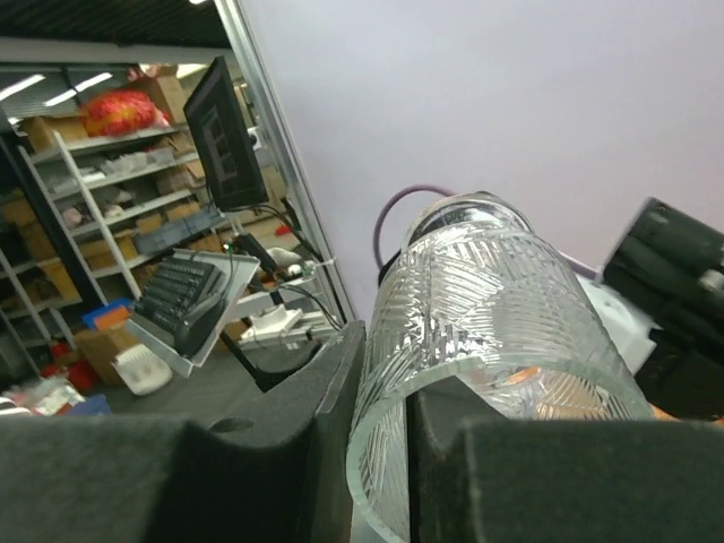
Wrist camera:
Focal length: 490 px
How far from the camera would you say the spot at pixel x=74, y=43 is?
4.44 m.

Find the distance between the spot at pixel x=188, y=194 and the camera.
4.76 m.

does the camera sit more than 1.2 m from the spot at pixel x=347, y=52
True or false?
False.

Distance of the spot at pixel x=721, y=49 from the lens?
0.59 m.

